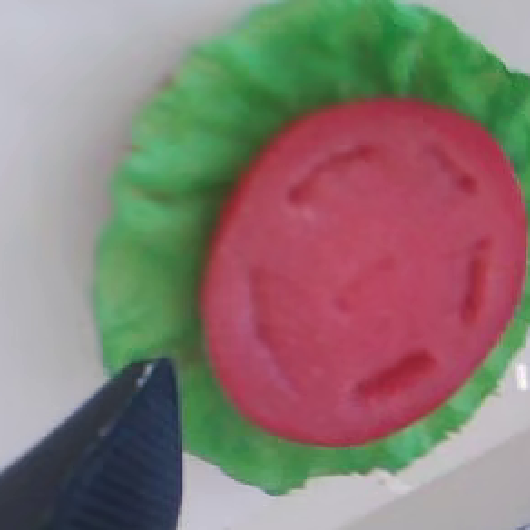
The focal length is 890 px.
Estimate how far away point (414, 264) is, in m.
0.196
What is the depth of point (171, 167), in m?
0.181
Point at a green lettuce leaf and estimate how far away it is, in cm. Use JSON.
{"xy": [305, 51], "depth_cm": 18.3}
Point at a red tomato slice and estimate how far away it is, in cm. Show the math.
Location: (367, 260)
Edges: (308, 441), (421, 102)
Span in pixels = sqrt((421 - 308)^2 + (441 - 102)^2) = 357 px
Physical span: about 8.0 cm
Distance = focal length * physical span / span in pixels = 890 * 8.0 / 357 = 19.9 cm
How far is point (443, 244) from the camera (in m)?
0.198
